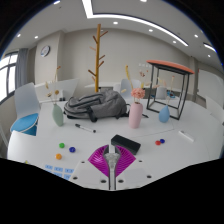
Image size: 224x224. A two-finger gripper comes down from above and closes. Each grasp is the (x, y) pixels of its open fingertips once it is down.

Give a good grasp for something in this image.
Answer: [[152, 143], [166, 141]]

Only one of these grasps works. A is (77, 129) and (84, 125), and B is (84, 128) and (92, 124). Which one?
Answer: A

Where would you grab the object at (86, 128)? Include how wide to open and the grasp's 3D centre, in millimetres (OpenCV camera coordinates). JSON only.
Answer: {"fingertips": [[80, 131], [87, 126]], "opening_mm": 61, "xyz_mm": [-168, 102, 501]}

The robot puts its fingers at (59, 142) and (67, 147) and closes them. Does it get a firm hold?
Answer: Yes

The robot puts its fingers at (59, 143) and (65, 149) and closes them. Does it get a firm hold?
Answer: Yes

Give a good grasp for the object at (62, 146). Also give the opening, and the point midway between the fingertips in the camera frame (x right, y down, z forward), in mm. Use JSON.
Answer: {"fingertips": [[57, 148], [66, 144]], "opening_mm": 56, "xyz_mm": [-244, 168, 350]}

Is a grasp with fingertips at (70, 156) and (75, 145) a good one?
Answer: Yes

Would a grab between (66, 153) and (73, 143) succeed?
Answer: No

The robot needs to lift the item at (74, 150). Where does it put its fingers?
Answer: [[67, 152], [77, 148]]

